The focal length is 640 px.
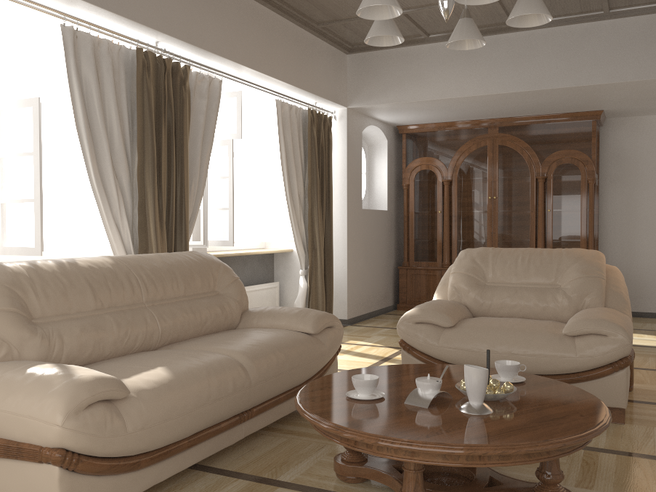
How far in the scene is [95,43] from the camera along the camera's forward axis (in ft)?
12.7

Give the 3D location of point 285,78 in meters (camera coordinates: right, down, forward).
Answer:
(-0.37, -1.45, 5.60)

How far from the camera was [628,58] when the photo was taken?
221 inches

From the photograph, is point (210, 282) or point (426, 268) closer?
point (210, 282)

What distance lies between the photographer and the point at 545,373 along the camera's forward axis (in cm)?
356

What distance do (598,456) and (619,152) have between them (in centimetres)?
543

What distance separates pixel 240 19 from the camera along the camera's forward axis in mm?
4958

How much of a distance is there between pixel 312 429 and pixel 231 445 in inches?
18.0

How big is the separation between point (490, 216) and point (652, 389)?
12.1 feet

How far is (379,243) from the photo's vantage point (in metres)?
7.69

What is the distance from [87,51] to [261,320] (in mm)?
1902

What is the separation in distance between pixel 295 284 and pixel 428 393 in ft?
15.8

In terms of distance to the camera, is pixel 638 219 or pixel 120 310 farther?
pixel 638 219

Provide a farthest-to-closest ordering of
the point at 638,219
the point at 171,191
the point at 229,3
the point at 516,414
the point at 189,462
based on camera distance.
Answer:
the point at 638,219, the point at 229,3, the point at 171,191, the point at 189,462, the point at 516,414

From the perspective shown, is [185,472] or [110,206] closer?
[185,472]

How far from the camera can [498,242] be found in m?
7.57

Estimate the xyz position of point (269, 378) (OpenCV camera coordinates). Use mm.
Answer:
(-274, 626, 3031)

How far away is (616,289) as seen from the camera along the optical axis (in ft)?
13.3

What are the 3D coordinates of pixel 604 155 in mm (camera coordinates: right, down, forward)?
(3224, -1052, 7572)

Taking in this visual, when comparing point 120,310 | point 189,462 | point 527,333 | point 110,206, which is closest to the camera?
point 189,462

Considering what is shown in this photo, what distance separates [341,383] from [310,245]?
3.69 metres

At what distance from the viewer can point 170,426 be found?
2386 mm

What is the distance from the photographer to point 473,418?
218cm
